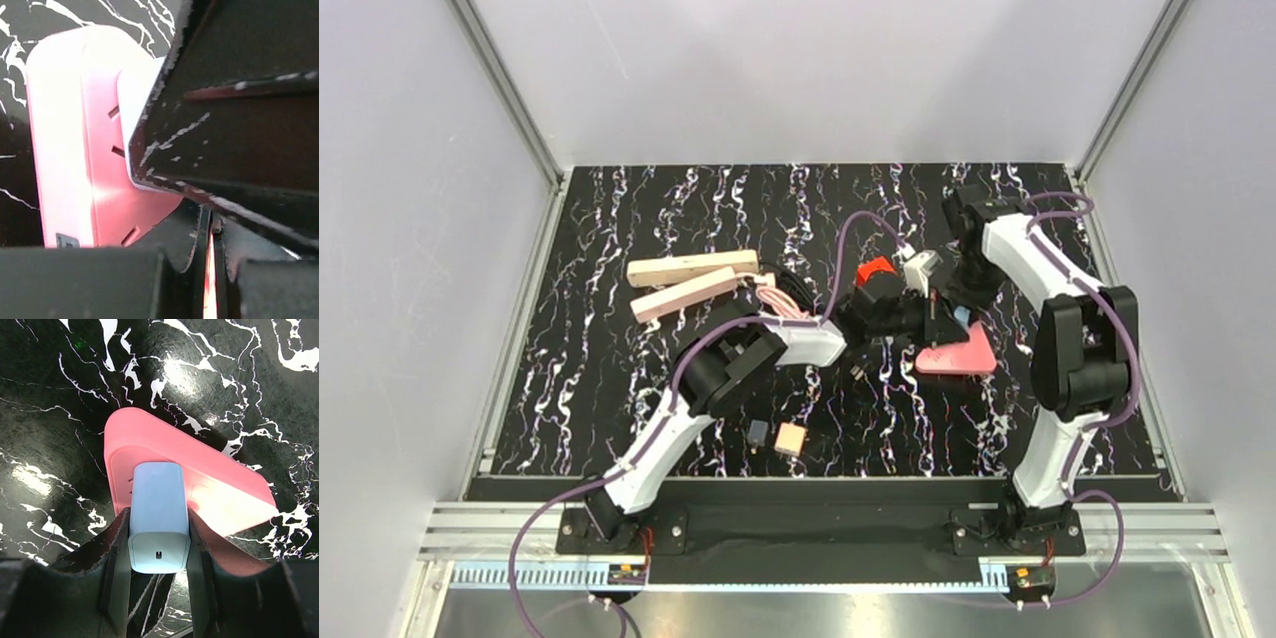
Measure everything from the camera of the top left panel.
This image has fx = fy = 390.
**Question:** Say which is more distant from the camera: the surface at [1, 156] or the pink block at pixel [83, 158].
(A) the pink block at pixel [83, 158] (B) the surface at [1, 156]
**Answer:** B

**Question:** Work out how far the surface at [136, 153] is from the camera's viewpoint.
(A) 4.3 inches (B) 7.1 inches (C) 11.9 inches
**Answer:** A

**Question:** Camera-to-surface at [273, 30] range?
(A) 1.3 inches (B) 2.5 inches
**Answer:** B

**Question:** Quick check: how far is the pink block at pixel [83, 158] from the surface at [136, 153]?
(A) 0.3 inches (B) 0.7 inches (C) 1.6 inches
**Answer:** B

**Question:** For the surface at [306, 39] and the surface at [30, 303], which is farther from the camera?
(A) the surface at [30, 303] (B) the surface at [306, 39]
**Answer:** B

**Question:** Relative to the camera, is the surface at [273, 226] farther off than the surface at [121, 67]?
(A) Yes (B) No
**Answer:** B

**Question:** How far off is the surface at [121, 67] from the surface at [30, 303]?
(A) 4.0 inches (B) 8.4 inches (C) 0.9 inches (D) 1.9 inches
**Answer:** A

